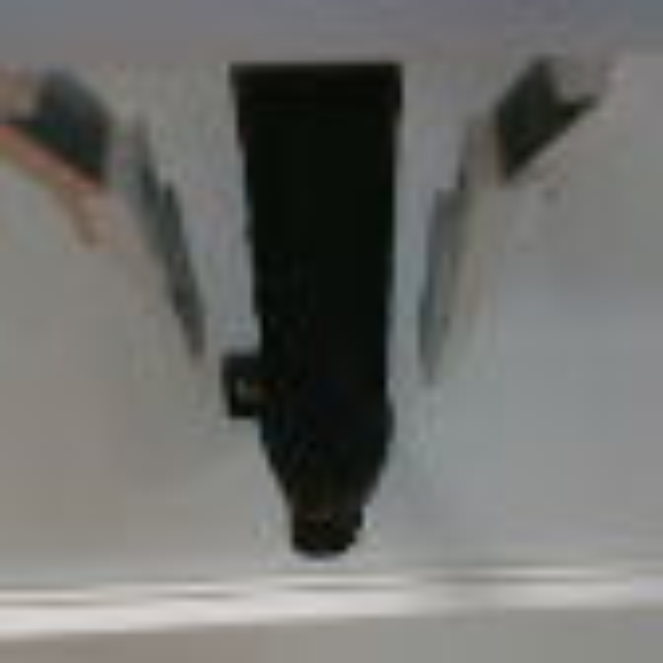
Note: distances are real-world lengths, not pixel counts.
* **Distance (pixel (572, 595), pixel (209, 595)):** 0.138 m.
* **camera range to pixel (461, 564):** 0.318 m.
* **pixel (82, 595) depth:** 0.314 m.
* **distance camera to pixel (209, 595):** 0.314 m.
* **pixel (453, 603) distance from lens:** 0.317 m.
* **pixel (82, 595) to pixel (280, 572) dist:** 0.074 m.
